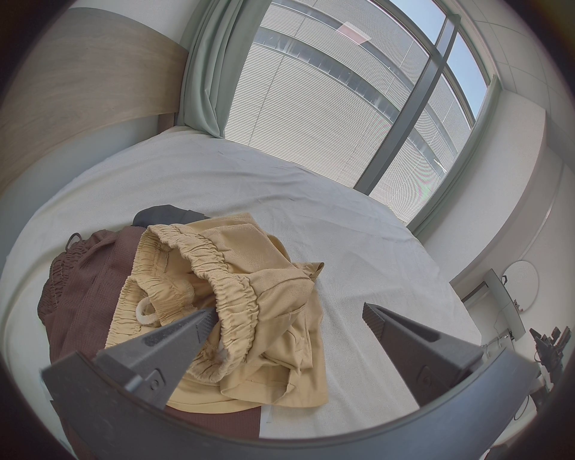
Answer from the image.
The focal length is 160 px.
Estimate the distance from the camera to the spot at pixel (422, 181). Roughly is fine. Reply in plain English.
Maybe 1.34 m.
Find the distance between the spot at pixel (377, 127) and the camera. Roughly is fine. Reply in plain English.
Somewhere near 1.07 m.
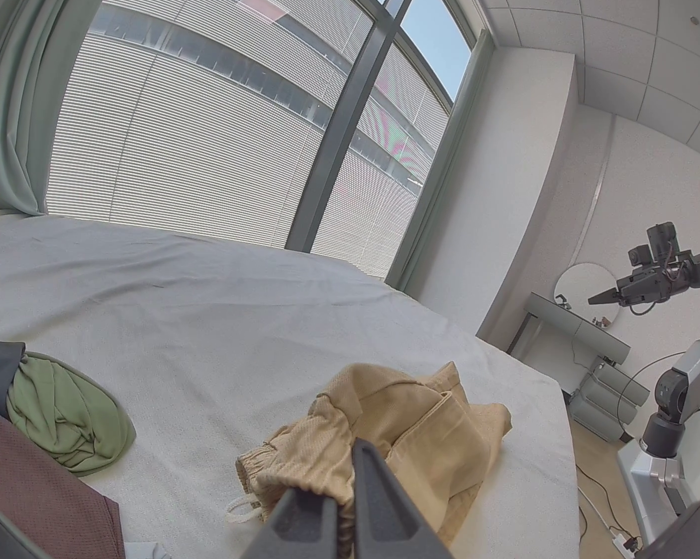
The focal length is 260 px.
Estimate the distance from the camera to the spot at pixel (208, 196). Roughly is fine. Reply in plain English.
Maybe 1.12 m.
Find the distance between the spot at pixel (265, 352) and the camera. Roughly is fine. Reply in plain English.
Somewhere near 0.41 m.
